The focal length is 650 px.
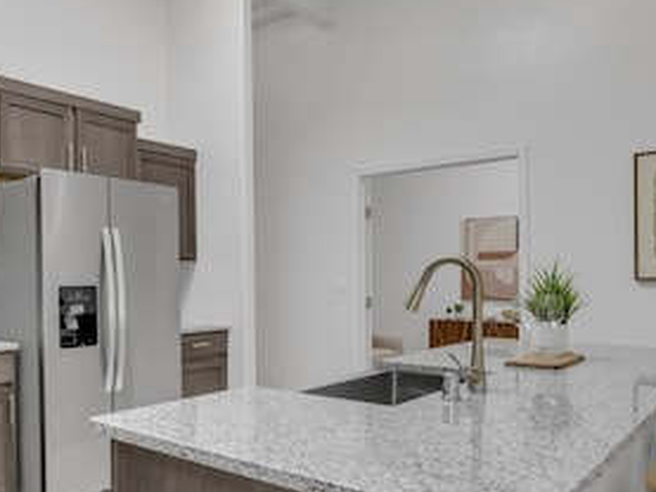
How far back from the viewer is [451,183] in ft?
25.1

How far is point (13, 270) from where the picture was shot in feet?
10.7

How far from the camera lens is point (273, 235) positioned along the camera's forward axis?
5.66 metres

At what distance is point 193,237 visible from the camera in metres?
4.62

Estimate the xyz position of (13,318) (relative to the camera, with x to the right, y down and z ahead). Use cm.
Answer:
(-169, 39, 328)

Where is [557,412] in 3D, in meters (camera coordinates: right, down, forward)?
(0.53, 0.40, 1.60)

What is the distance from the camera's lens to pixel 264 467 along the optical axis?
1.05 metres

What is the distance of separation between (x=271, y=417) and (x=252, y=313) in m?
3.05

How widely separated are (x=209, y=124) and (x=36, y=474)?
8.64 ft

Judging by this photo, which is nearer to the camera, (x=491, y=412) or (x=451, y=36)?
(x=491, y=412)

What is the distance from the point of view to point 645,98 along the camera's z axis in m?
4.08

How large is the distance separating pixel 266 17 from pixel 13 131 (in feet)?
9.79

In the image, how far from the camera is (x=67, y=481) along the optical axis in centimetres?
316

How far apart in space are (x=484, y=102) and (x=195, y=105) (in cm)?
202

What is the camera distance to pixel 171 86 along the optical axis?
491 centimetres

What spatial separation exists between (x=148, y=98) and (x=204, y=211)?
98cm

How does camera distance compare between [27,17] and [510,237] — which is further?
[510,237]

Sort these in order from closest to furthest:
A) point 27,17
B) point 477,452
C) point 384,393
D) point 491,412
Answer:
point 477,452 → point 491,412 → point 384,393 → point 27,17

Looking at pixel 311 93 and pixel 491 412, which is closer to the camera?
pixel 491 412

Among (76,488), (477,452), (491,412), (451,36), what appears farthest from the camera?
(451,36)

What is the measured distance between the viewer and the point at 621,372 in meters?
2.28

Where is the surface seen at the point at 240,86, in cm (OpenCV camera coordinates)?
(-63, -109, 450)

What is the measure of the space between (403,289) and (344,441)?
21.6 feet
